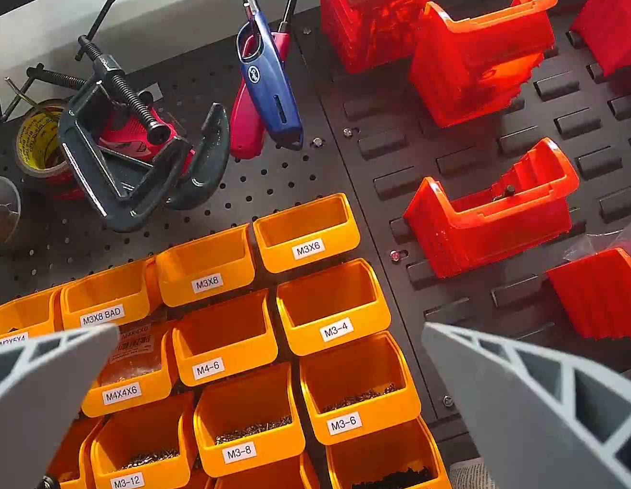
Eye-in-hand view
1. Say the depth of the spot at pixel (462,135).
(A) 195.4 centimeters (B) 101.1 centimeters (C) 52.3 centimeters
C
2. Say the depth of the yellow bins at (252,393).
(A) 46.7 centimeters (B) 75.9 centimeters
A
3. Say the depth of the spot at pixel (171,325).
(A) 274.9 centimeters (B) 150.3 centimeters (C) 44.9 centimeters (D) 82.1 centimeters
C
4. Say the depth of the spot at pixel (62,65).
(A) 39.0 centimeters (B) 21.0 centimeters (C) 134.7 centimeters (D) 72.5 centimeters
D
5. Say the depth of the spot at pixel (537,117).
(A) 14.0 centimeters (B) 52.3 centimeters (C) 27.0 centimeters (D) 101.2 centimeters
B
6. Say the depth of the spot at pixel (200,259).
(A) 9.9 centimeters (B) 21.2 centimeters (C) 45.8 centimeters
C
